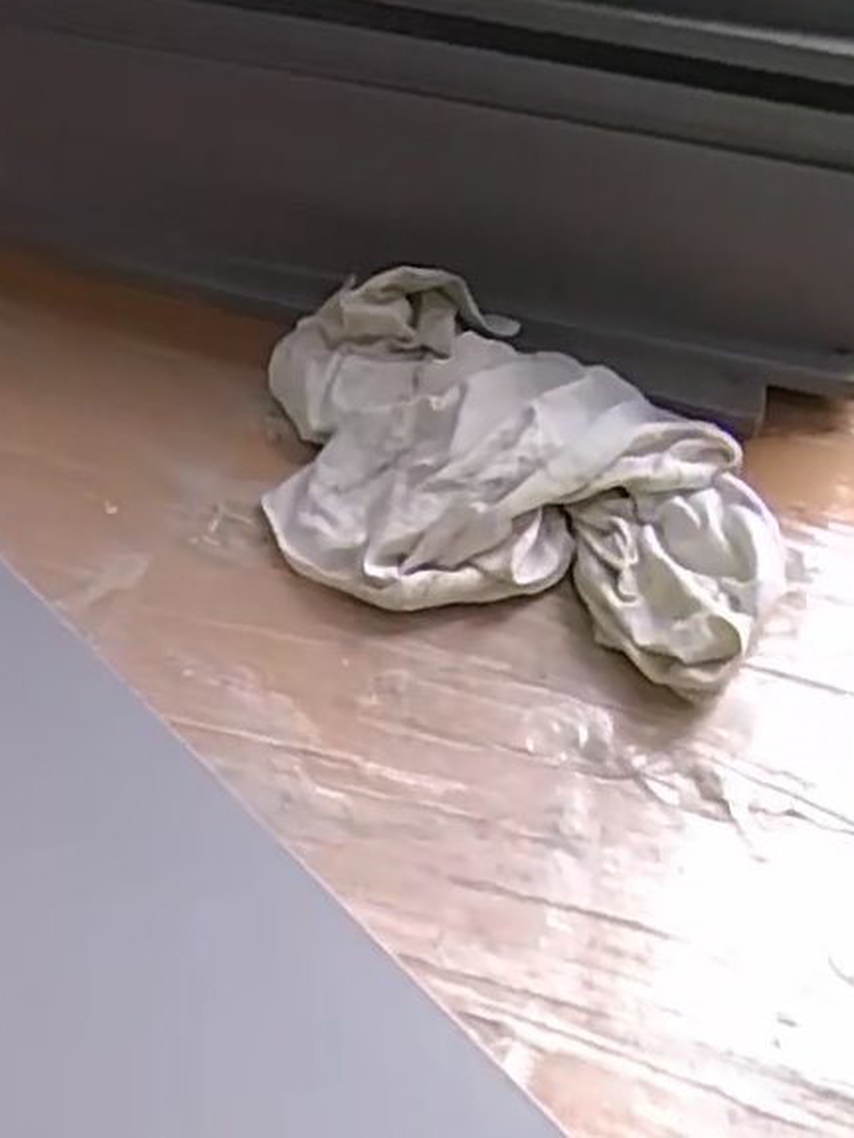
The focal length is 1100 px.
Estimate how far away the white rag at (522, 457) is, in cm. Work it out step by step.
Edges: (269, 362), (754, 642)
Physical size ≈ 23.5 cm
Apparent size = √((754 - 269)² + (642 - 362)²) = 560 px
Distance = focal length · physical size / apparent size = 1100 · 23.5 / 560 = 46.2 cm
